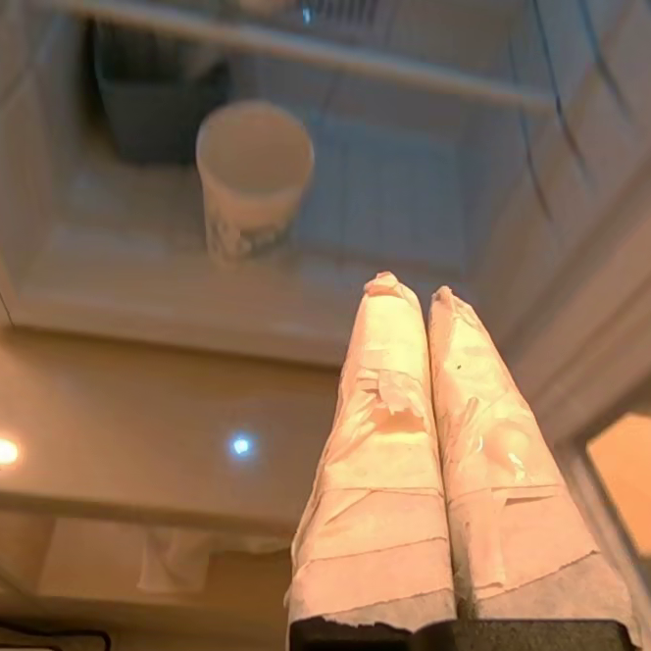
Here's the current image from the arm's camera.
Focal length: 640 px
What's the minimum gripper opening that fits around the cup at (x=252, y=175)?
6.5cm.
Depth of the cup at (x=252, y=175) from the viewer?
38.4cm.
